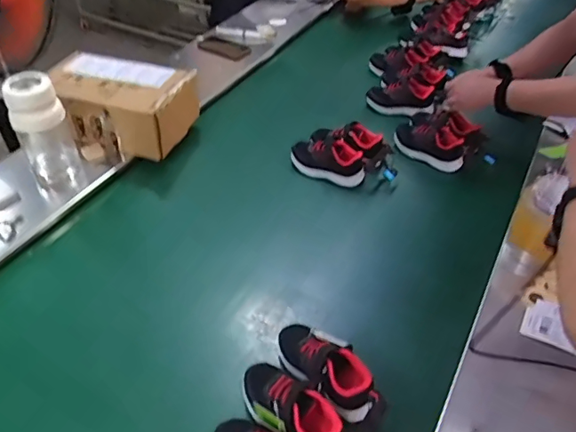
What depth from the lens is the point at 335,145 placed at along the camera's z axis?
41.51 inches

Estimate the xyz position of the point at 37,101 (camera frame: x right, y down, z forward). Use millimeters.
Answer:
(-457, -209, 947)

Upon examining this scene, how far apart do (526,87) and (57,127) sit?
0.912m

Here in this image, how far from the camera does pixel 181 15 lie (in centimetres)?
263.5

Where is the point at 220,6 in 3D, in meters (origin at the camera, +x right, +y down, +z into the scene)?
(-0.211, -0.651, 1.611)

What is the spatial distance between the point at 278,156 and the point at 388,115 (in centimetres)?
34.9

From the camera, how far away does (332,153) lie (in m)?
1.041

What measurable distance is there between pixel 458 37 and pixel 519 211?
0.777m

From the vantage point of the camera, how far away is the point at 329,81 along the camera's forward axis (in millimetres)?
1389

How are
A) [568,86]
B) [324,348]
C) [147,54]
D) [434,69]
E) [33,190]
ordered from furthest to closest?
[147,54] → [434,69] → [33,190] → [568,86] → [324,348]

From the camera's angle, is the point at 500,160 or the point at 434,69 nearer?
the point at 500,160

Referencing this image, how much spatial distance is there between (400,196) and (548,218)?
0.309m

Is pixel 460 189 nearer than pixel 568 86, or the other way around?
pixel 568 86

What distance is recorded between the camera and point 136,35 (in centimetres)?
243.3

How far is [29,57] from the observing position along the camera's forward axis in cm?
146.4

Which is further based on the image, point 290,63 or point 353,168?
point 290,63

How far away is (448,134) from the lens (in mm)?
1089

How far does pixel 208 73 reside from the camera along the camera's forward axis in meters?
1.479

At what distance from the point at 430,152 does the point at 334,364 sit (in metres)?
0.562

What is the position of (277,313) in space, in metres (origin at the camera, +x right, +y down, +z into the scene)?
(-0.017, 0.162, 0.861)

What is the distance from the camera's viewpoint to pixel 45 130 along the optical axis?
0.969m

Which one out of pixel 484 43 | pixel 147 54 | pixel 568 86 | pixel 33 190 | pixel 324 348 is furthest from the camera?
pixel 147 54

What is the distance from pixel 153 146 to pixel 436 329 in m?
0.686
